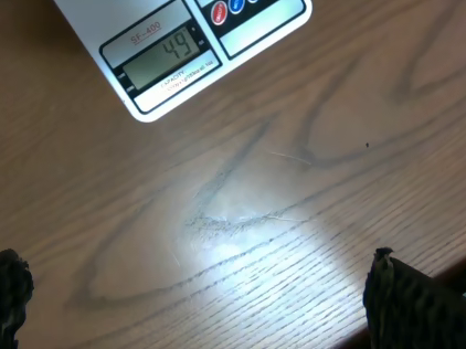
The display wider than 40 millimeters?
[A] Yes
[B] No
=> B
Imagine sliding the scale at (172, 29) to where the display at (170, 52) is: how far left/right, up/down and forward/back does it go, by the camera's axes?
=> Left 2 millimeters, down 15 millimeters, forward 5 millimeters.
